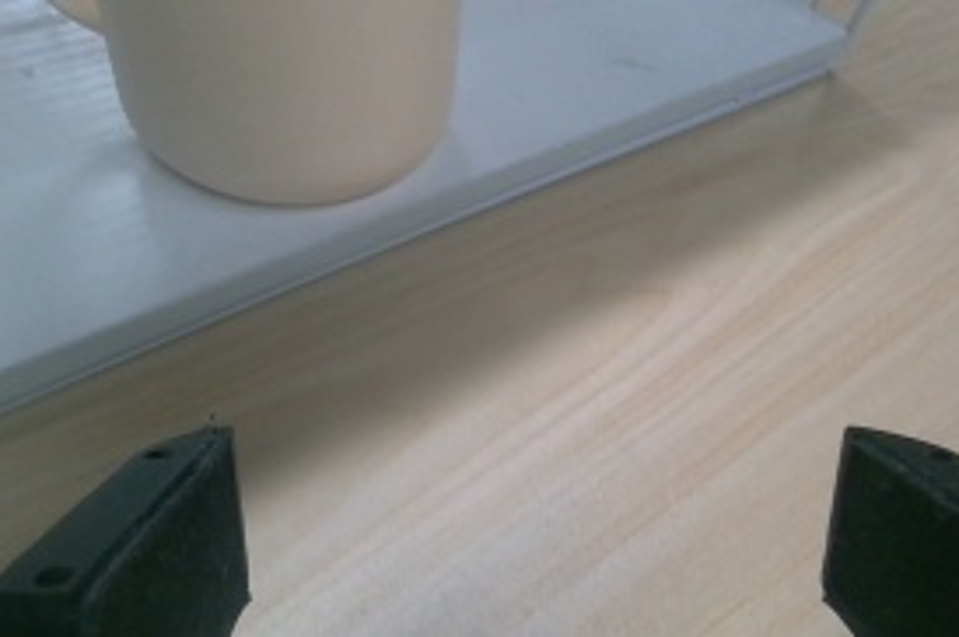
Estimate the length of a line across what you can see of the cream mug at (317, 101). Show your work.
Physical size ~ 8.0 cm
Edges: (120, 101), (449, 101)
Size in pixels = 449 - 120 = 329 px
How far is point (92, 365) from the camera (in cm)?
16.7
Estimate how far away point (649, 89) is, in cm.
24.2
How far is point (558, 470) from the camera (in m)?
0.175
